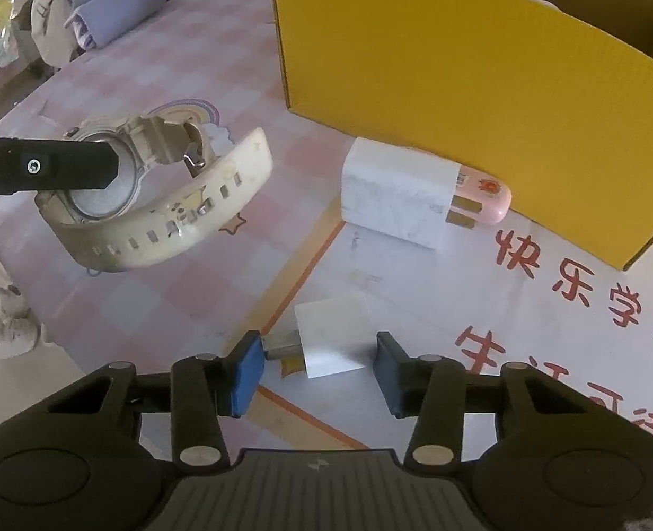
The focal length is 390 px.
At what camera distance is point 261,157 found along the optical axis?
0.410 ft

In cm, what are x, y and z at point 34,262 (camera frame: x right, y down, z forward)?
(-18.3, 0.1, 19.9)

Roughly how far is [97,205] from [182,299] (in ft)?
0.228

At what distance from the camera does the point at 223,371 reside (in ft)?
0.325

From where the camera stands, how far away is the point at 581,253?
7.52 inches

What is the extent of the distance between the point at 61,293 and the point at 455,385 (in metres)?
0.208

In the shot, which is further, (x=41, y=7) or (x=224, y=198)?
(x=41, y=7)

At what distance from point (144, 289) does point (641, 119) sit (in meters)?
0.247

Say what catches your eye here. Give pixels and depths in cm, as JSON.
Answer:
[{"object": "box", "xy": [462, 68], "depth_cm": 15.6}, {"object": "small white charger", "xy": [335, 334], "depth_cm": 13.3}, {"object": "watch", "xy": [160, 233], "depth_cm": 10.8}, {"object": "larger white charger", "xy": [393, 196], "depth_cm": 17.1}]

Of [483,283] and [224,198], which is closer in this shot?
[224,198]

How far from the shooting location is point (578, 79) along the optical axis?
0.410 ft

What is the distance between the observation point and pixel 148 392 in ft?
0.277

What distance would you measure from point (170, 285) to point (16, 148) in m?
0.115

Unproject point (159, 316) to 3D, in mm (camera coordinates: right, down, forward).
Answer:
(-81, 26, 181)

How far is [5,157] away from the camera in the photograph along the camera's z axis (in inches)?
3.11

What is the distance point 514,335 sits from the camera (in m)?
0.171

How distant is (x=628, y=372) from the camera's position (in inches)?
6.10

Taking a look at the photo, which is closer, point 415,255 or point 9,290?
point 415,255
